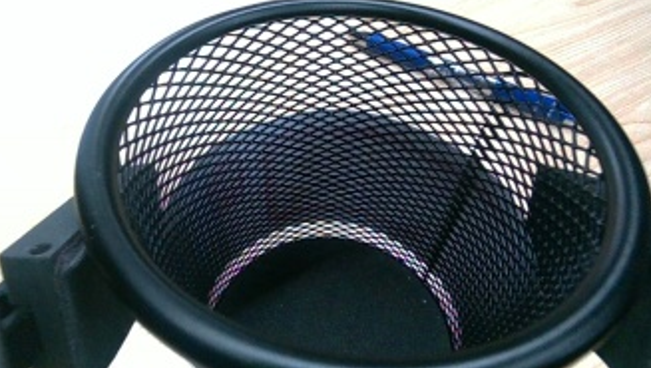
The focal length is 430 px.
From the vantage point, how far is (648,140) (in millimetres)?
247

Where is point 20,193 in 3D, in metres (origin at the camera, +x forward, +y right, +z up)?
(0.194, -0.139, -0.005)

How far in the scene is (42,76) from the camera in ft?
0.80

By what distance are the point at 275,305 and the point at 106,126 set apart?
0.08 meters

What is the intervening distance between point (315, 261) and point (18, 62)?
22.2 cm

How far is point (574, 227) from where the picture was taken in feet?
0.27

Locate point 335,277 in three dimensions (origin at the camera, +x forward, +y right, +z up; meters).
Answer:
(0.150, 0.003, -0.033)

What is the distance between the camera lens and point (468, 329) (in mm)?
124

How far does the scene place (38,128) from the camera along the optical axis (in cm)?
21.9

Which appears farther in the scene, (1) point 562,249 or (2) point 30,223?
(2) point 30,223

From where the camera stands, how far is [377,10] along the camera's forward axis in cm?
10.8

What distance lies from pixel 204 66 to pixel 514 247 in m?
0.09

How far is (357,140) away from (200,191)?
4.9 cm

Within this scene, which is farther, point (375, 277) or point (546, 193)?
point (375, 277)

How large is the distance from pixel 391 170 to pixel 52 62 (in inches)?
8.82

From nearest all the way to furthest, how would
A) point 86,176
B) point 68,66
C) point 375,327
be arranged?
1. point 86,176
2. point 375,327
3. point 68,66

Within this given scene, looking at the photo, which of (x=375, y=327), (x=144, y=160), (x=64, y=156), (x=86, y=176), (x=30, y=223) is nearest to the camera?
(x=86, y=176)

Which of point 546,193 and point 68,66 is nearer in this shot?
point 546,193

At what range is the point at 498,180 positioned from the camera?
0.11 meters

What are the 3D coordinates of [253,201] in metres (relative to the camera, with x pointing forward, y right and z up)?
(0.138, -0.023, -0.006)

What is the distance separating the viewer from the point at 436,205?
13.4cm

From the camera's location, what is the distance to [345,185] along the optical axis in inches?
5.76

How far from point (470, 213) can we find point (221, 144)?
0.07 meters
